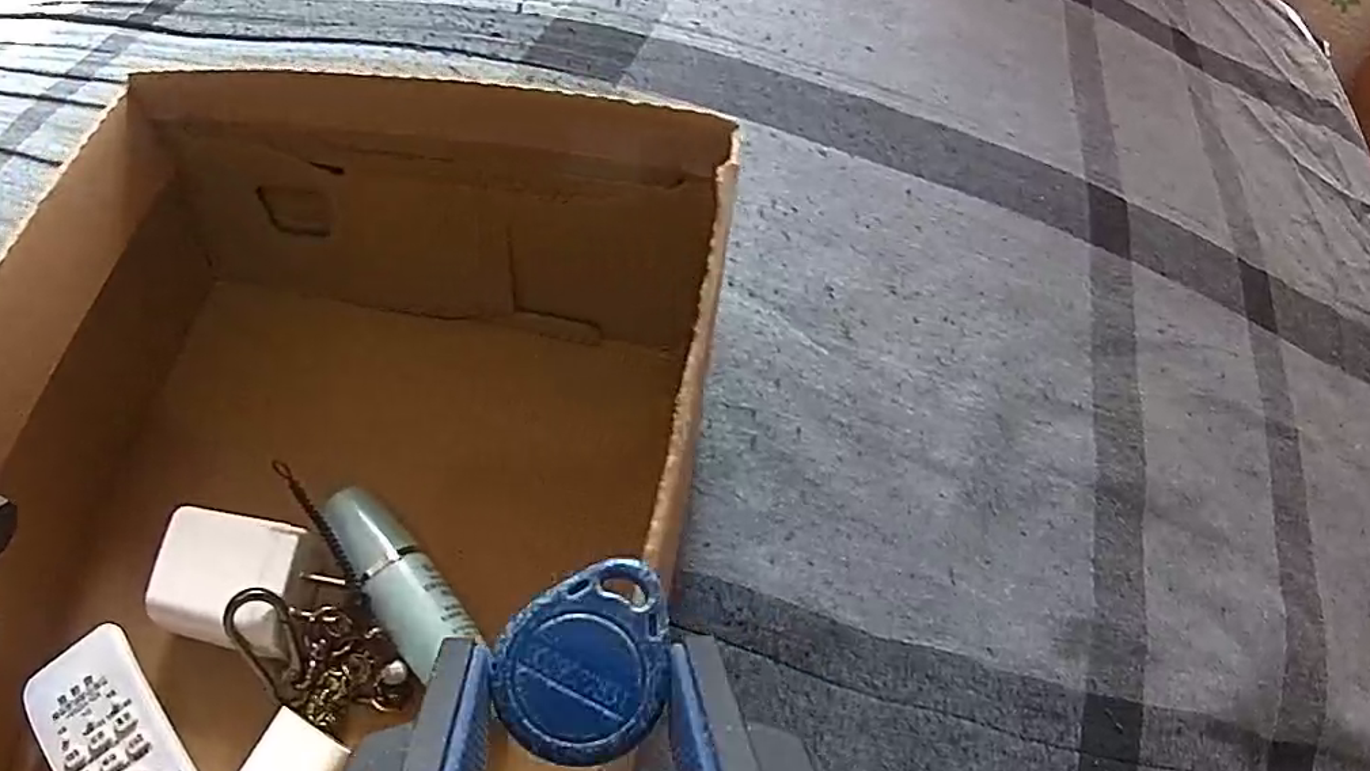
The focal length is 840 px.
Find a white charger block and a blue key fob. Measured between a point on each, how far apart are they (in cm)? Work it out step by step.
White charger block: at (223, 573), depth ≈ 24.7 cm
Blue key fob: at (583, 682), depth ≈ 12.2 cm
Difference across the image ≈ 11.4 cm
Depth difference = 24.7 − 12.2 = 12.5 cm
Straight-line distance = √(difference across the image² + depth difference²) = √(11.4² + 12.5²) = 16.9 cm
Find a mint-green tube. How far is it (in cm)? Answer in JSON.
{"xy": [399, 573], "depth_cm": 25.0}
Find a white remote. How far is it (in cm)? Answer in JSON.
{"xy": [121, 763], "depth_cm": 22.1}
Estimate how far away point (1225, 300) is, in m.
0.365
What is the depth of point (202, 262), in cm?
32.1
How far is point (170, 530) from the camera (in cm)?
25.6
